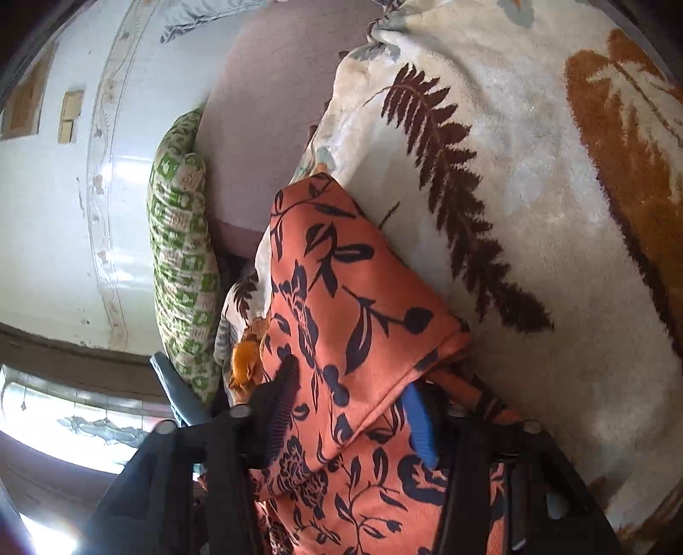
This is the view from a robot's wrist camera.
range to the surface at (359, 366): 11.0 centimeters.
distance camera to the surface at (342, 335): 12.0 centimeters.
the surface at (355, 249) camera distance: 13.5 centimeters.
